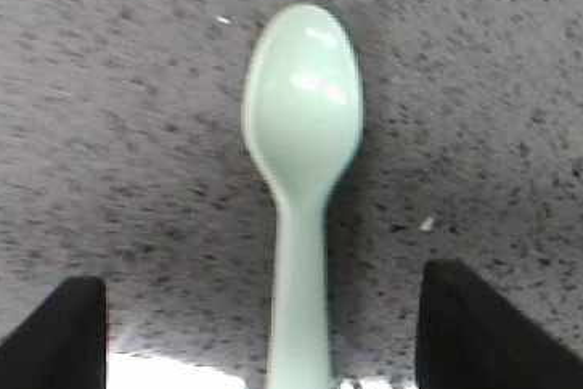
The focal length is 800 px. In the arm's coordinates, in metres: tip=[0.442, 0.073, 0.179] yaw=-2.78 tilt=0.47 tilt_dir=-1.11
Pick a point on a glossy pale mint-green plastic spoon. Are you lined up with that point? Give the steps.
Glossy pale mint-green plastic spoon: at (302, 90)
Going straight down, the gripper lands at: (267, 260)
Gap right in the picture: about 0.009 m
Gap up in the picture: about 0.049 m
Picture right, in the arm's axes = (cos(yaw), sin(yaw)) = (cos(-2.78), sin(-2.78)) = (-0.935, -0.354)
Picture up, in the arm's axes = (-sin(yaw), cos(yaw)) = (0.354, -0.935)
Move = gap right * picture right + gap up * picture up = 0.009 * (-0.935, -0.354) + 0.049 * (0.354, -0.935) = (0.009, -0.049) m
Goal = tip + move = (0.442, 0.073) + (0.009, -0.049) = (0.451, 0.024) m
Length of the move = sqrt(0.009^2 + (-0.049)^2) = 0.050 m
Lined up (within 0.02 m)? 0.050 >= 0.02, so no
